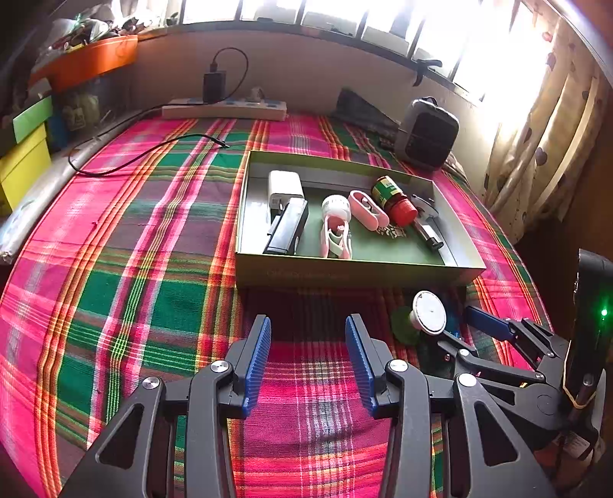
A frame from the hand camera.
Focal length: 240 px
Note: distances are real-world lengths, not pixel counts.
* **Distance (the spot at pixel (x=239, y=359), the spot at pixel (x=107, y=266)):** 15.5 cm
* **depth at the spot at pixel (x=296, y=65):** 39.4 cm
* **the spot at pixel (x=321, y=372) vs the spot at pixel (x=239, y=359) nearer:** the spot at pixel (x=239, y=359)
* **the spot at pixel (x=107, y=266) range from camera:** 14.5 cm
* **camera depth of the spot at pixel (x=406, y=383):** 6.7 cm
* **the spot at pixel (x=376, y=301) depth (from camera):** 18.3 cm
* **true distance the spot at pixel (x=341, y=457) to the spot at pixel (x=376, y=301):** 12.1 cm
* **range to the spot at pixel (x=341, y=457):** 10.4 cm
